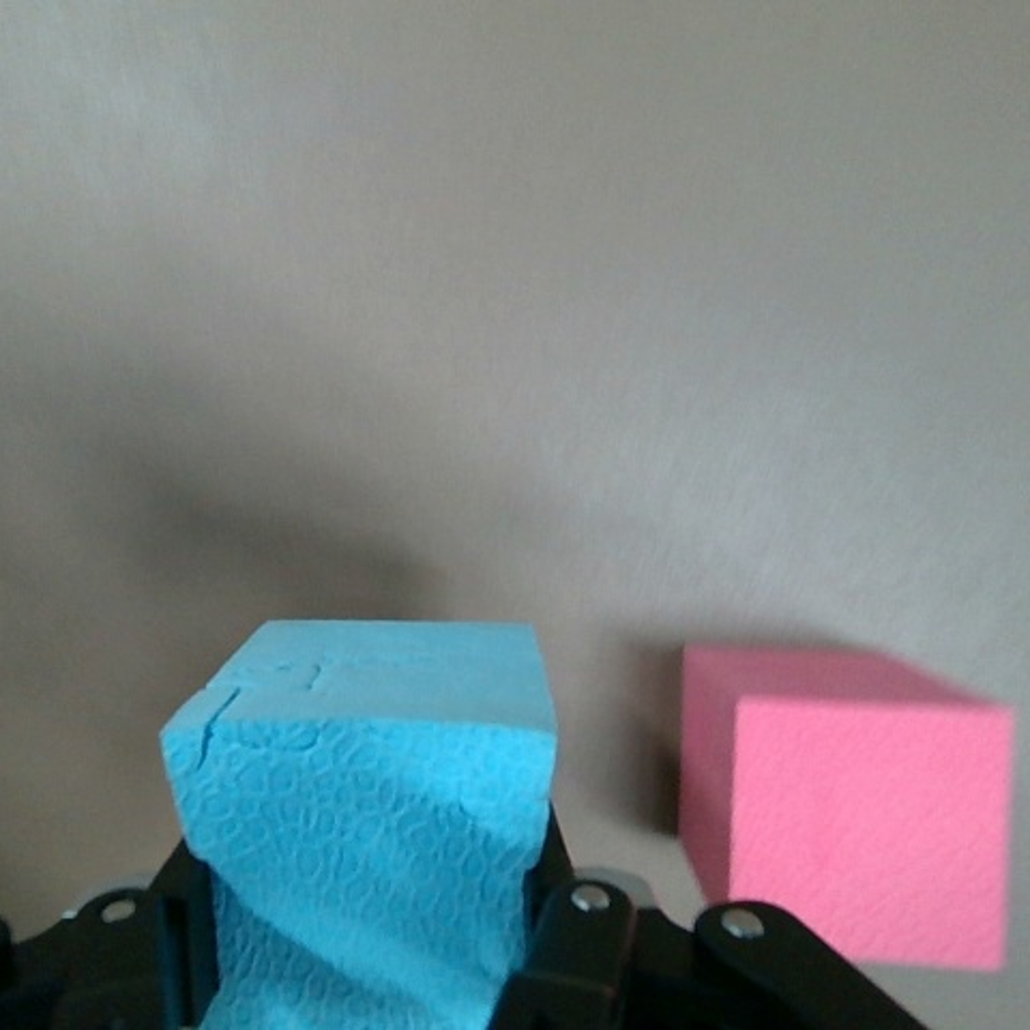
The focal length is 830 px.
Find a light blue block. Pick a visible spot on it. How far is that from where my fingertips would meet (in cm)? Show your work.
Where the fingertips would meet: at (379, 820), depth ≈ 16.4 cm
Light blue block: at (359, 767), depth ≈ 12.6 cm
Forward = object depth − fingertip depth = 12.6 − 16.4 = -3.8 cm
Right of the fingertips ≈ -0.1 cm
Down from the fingertips ≈ -2.2 cm
Distance = √(forward² + right² + down²) = √((-3.8)² + (-0.1)² + (-2.2)²) = 4.4 cm
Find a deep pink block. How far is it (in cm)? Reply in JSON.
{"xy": [846, 777], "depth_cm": 18.8}
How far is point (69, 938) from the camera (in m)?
0.111
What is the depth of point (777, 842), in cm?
19.0
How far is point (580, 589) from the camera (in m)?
0.242
